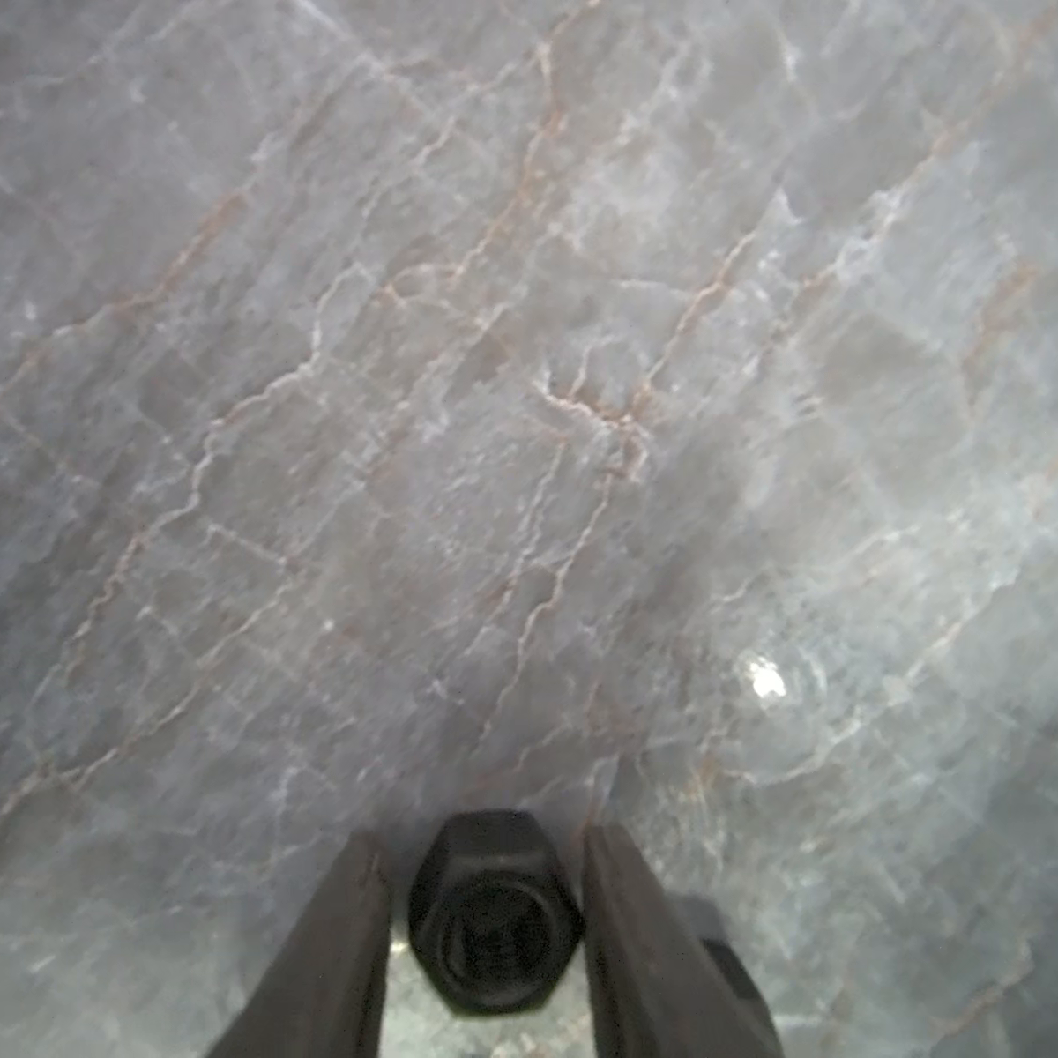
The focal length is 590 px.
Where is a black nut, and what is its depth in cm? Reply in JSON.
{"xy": [492, 909], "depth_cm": 9.1}
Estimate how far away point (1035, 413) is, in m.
0.105
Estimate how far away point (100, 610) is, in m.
0.093
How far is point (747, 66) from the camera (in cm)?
9.7
